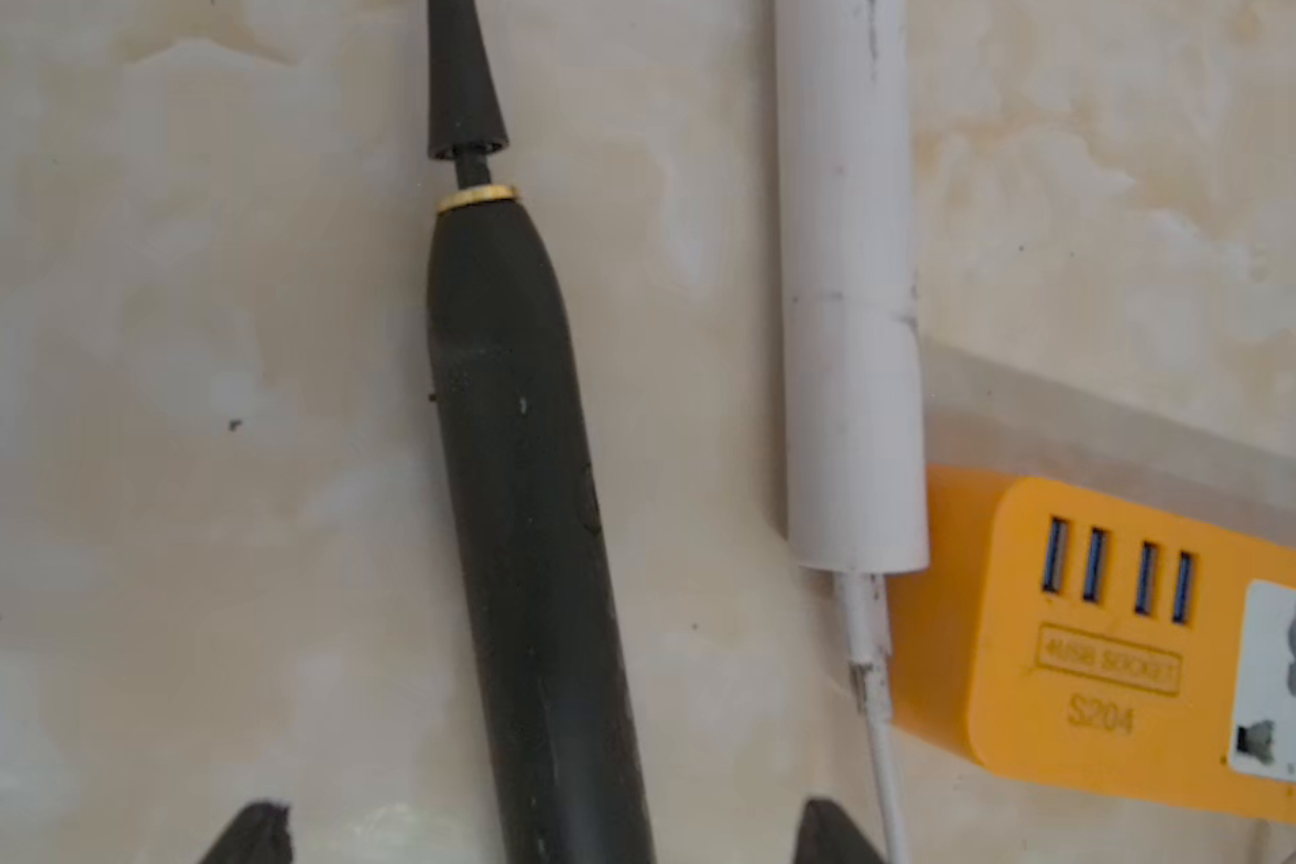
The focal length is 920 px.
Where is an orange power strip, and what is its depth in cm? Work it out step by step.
Position in the image: (1134, 652)
Edges: (1178, 804), (1252, 538)
Apparent span = sqrt((1252 - 1178)^2 + (804 - 538)^2) = 276 px
Actual span: about 4.8 cm
Distance = focal length * actual span / apparent span = 920 * 4.8 / 276 = 16.0 cm
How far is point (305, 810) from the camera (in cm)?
14.7
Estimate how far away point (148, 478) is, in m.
0.142
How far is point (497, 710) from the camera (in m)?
0.139
